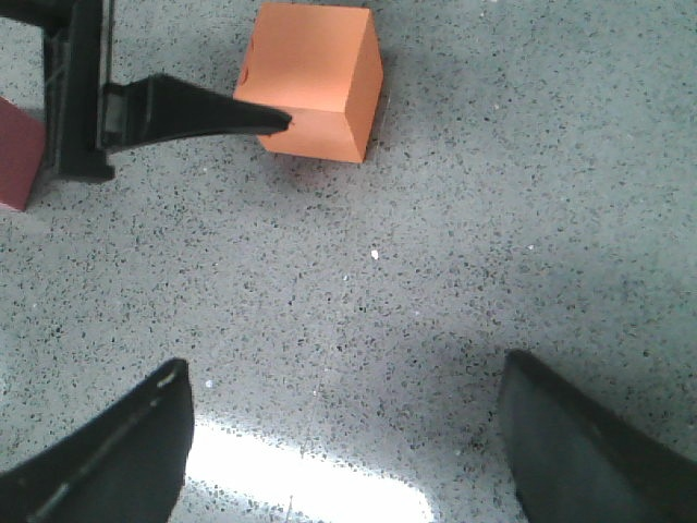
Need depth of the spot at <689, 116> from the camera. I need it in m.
about 0.292 metres
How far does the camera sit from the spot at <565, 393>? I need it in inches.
about 3.7 inches
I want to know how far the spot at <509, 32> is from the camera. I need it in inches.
about 12.8 inches
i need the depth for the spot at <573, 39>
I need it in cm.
about 31.7 centimetres
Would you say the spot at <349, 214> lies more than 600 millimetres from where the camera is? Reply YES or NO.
NO
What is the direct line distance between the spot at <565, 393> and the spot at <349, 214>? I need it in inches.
about 8.9 inches
